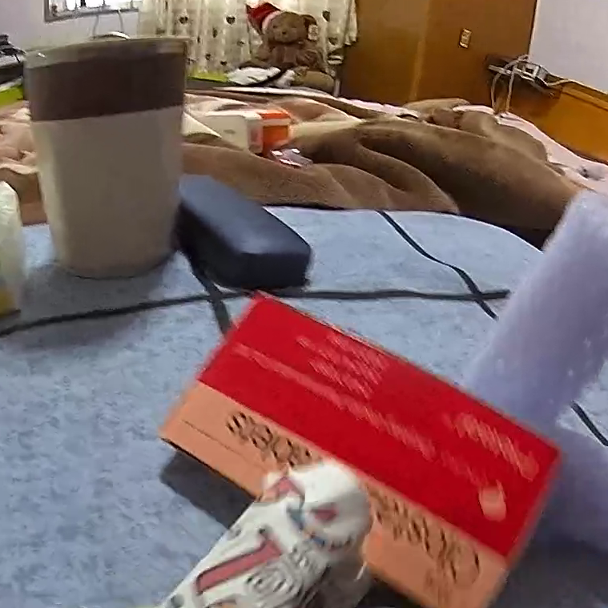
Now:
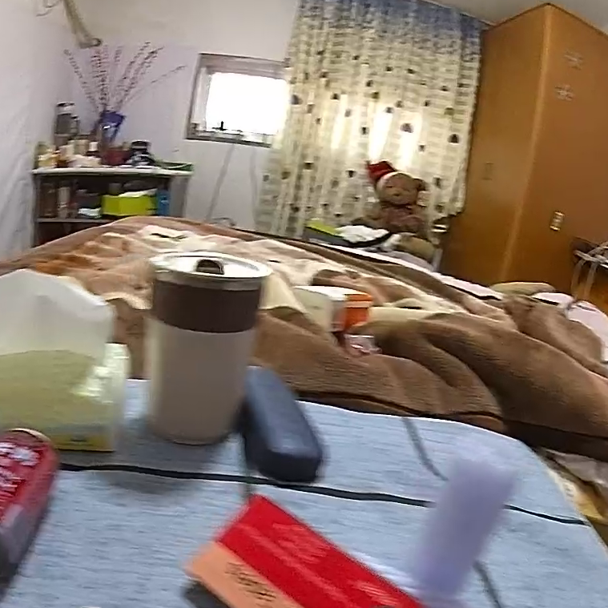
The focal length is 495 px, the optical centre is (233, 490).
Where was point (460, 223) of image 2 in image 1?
[356, 53]
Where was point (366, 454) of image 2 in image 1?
[358, 249]
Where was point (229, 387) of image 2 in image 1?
[161, 190]
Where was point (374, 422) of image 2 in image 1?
[348, 219]
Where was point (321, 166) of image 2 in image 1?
[197, 18]
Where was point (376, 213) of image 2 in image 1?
[264, 54]
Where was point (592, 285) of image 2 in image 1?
[511, 99]
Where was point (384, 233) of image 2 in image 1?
[276, 71]
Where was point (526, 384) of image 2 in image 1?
[487, 181]
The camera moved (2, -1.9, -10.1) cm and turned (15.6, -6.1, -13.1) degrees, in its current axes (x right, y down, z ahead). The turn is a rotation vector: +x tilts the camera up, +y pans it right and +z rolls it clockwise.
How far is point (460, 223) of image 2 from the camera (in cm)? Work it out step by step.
Same point in image 1: (356, 53)
Lens distortion: too large to triangulate
Depth by eye: about 208.7 cm
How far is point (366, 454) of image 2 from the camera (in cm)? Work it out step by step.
Same point in image 1: (358, 249)
Lens distortion: too large to triangulate
Depth by eye: about 39.4 cm
